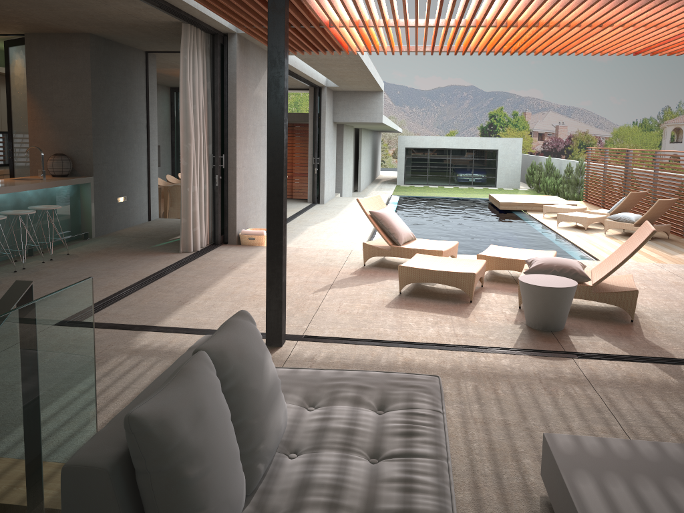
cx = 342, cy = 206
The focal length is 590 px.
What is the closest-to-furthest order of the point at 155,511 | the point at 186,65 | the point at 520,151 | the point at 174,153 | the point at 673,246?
the point at 155,511 → the point at 186,65 → the point at 673,246 → the point at 174,153 → the point at 520,151

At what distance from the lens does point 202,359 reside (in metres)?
1.76

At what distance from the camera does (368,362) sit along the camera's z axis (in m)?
4.07

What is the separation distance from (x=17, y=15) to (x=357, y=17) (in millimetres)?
4236

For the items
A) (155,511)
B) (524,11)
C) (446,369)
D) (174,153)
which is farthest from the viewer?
(174,153)

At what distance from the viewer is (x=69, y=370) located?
7.02ft

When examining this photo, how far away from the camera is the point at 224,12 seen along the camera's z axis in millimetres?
5891

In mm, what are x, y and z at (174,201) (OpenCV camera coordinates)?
(-3321, -110, 11669)

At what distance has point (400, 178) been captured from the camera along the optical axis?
33423 mm

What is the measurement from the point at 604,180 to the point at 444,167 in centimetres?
1622

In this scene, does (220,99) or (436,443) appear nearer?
(436,443)

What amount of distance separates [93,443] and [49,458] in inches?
28.3

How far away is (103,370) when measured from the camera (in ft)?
12.6

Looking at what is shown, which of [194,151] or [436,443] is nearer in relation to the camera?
[436,443]

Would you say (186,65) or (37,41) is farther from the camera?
(37,41)

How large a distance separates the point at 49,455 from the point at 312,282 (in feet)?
14.4

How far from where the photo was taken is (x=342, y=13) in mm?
6115

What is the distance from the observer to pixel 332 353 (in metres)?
4.23

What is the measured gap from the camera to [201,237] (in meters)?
8.09

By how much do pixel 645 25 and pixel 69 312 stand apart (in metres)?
6.38

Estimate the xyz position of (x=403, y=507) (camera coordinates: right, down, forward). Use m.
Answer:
(0.19, 0.92, 1.81)

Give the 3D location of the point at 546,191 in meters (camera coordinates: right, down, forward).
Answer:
(9.74, -0.74, 28.08)

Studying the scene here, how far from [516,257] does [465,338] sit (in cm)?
222
